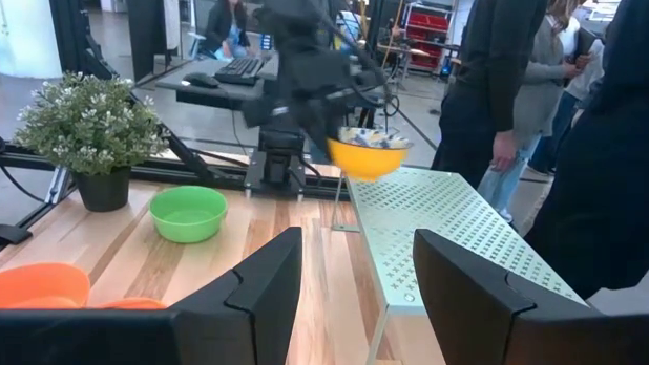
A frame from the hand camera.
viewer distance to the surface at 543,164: 296.9 centimetres.
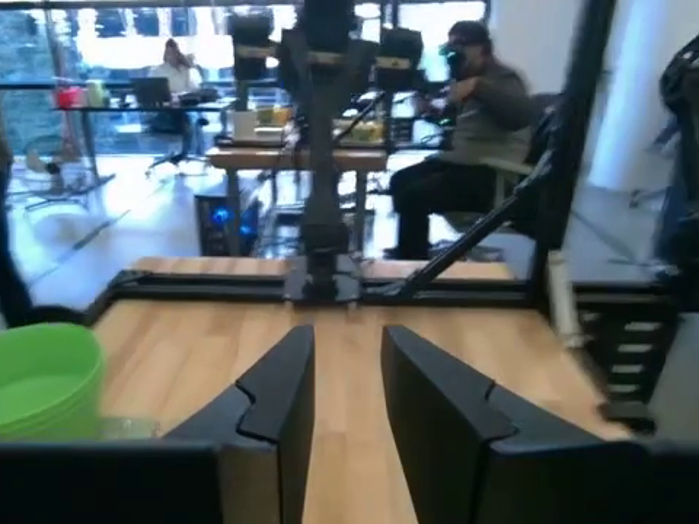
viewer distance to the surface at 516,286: 85.7 centimetres.
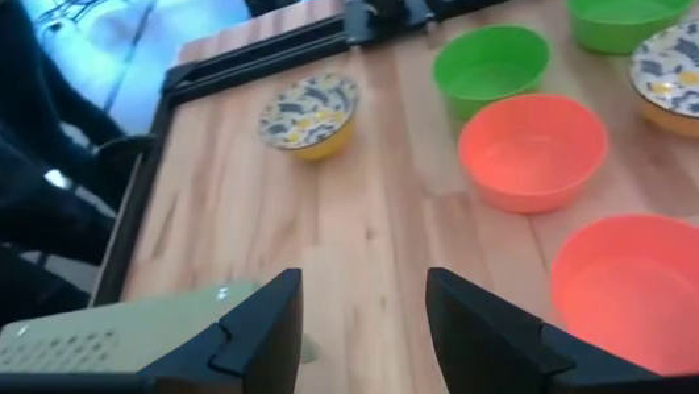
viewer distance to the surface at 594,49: 48.4 centimetres.
